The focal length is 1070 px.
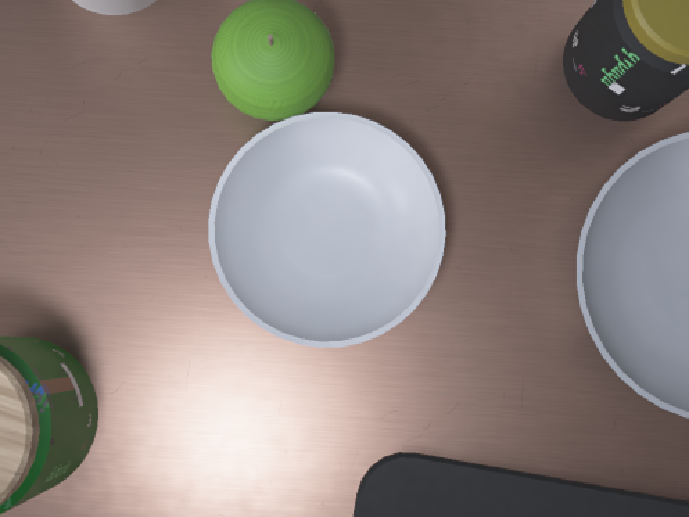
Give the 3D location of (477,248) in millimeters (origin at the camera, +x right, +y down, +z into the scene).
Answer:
(70, -5, 568)

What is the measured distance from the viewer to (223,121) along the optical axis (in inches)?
22.44

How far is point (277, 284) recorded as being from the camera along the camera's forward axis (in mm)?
557

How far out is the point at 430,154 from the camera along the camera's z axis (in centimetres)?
57.1

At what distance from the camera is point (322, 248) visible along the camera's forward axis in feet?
1.842

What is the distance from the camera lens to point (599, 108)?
21.95 inches

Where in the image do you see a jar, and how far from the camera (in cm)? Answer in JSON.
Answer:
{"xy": [664, 22], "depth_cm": 45.3}

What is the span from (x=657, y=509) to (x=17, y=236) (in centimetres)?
35.9

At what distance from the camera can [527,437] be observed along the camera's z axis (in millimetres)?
560

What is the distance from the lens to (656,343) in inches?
22.05

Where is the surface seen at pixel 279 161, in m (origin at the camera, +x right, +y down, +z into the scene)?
(-0.034, -0.050, 0.558)

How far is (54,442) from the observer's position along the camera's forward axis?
1.512 ft
